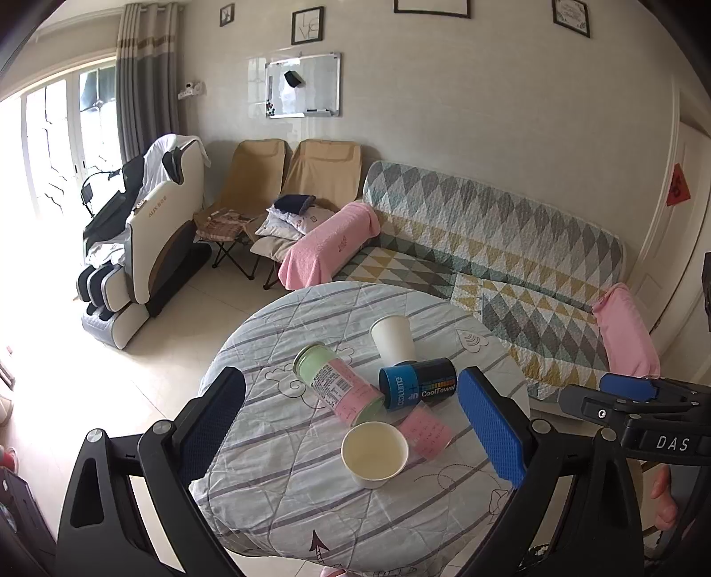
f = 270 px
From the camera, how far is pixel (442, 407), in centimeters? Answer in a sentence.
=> Pixel (442, 407) lies at roughly 38.6 centimeters from the camera.
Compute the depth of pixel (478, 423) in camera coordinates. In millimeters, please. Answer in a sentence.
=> Pixel (478, 423) sits 89 millimeters from the camera.
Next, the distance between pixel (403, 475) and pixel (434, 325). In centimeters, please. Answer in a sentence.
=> Pixel (403, 475) and pixel (434, 325) are 30.7 centimeters apart.
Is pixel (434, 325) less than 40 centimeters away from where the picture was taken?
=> no
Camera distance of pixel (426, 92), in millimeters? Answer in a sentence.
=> From where the picture was taken, pixel (426, 92) is about 1134 millimeters away.
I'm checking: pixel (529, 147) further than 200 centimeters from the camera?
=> no
